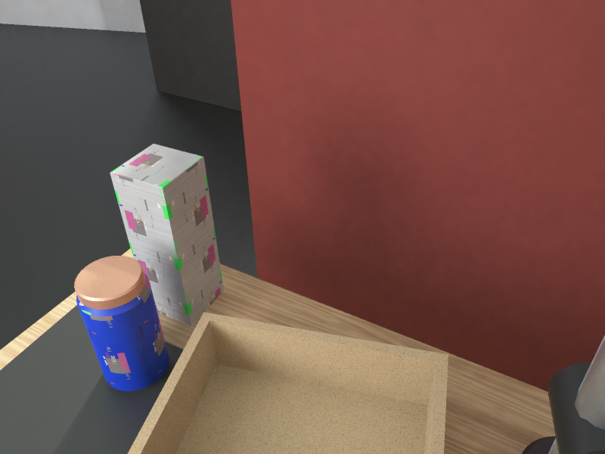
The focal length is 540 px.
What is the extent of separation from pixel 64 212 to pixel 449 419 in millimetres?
1784

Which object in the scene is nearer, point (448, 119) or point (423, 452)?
point (423, 452)

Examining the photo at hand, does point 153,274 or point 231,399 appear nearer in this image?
point 231,399

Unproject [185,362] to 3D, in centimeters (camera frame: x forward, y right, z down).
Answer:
(53.7, -11.6, 13.4)

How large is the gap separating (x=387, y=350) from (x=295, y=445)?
132mm

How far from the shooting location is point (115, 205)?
2027 mm

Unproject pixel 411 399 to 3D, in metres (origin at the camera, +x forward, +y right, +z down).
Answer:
(0.576, 0.116, 0.183)

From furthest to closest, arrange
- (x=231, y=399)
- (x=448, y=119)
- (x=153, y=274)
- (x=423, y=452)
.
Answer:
(x=448, y=119) → (x=153, y=274) → (x=231, y=399) → (x=423, y=452)

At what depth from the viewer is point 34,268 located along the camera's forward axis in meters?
1.748

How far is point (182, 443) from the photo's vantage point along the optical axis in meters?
0.546

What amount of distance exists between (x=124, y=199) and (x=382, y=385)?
1.124ft

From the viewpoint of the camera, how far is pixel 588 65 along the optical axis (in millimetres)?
651

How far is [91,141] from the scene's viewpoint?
2.440 m

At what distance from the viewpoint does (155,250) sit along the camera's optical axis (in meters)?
0.619

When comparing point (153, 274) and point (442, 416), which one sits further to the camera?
point (153, 274)

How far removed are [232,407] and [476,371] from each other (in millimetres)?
275

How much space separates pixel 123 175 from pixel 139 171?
0.67 inches

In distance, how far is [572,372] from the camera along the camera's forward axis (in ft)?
1.437

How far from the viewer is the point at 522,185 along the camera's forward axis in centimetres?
77.6

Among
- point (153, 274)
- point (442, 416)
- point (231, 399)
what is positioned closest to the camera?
point (442, 416)

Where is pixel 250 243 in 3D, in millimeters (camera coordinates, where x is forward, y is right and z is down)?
(1829, -175, 55)

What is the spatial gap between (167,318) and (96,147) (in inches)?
75.46

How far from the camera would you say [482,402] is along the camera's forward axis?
0.580 m
